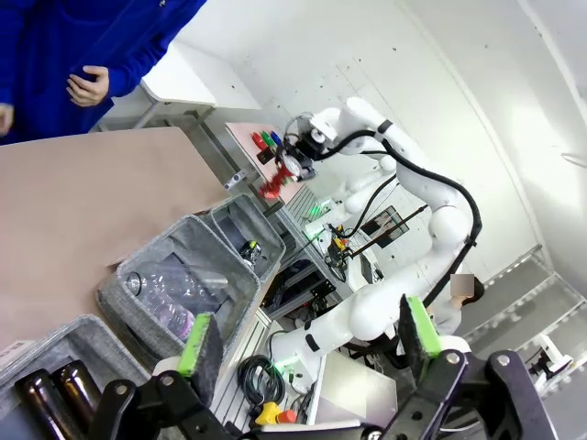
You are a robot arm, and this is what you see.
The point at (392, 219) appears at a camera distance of 2584 mm.
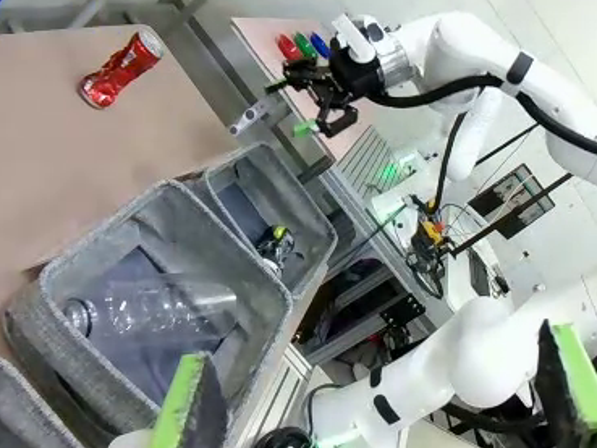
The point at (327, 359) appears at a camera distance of 2215 mm.
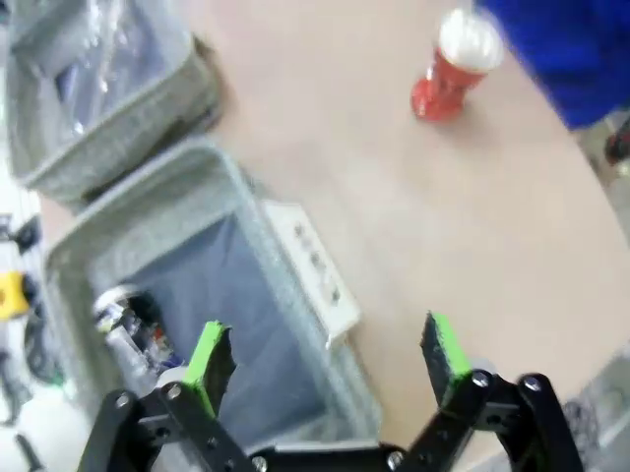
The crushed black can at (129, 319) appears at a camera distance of 285 mm.
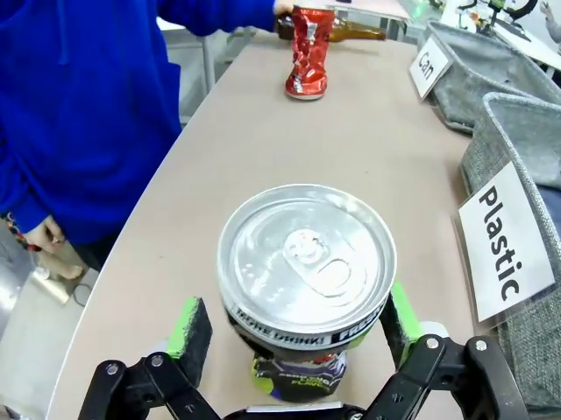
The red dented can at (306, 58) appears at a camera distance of 361 mm.
